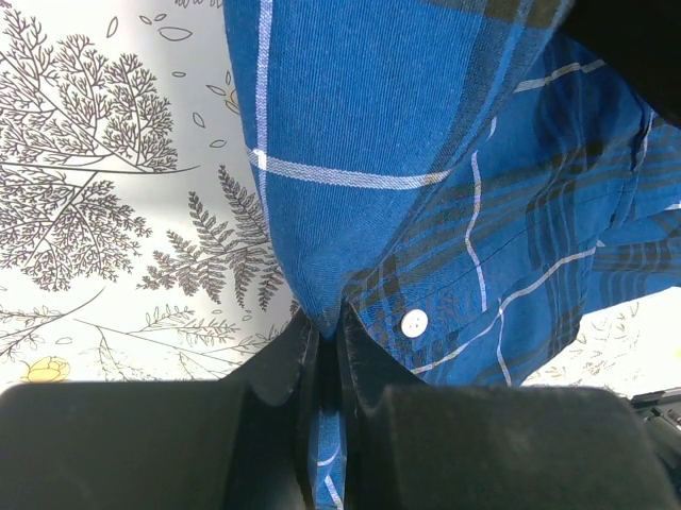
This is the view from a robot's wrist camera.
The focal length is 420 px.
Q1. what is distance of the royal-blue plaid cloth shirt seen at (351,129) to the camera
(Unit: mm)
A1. 90

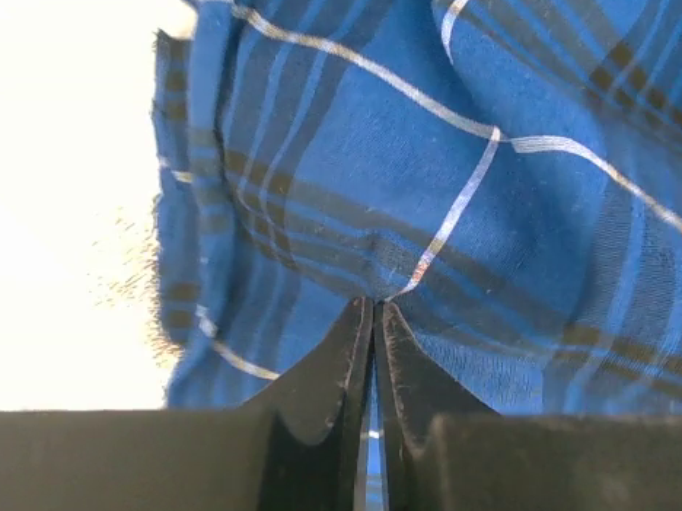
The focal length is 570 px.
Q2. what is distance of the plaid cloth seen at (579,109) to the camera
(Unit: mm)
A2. 158

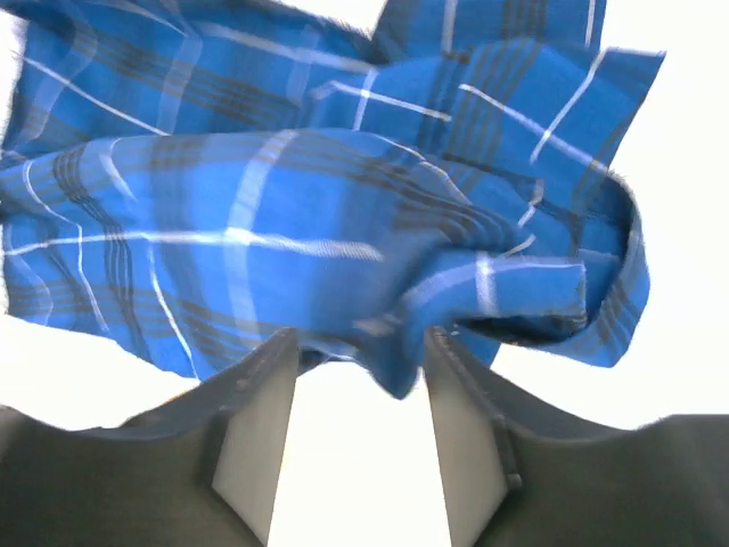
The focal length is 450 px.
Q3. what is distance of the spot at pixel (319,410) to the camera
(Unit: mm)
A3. 422

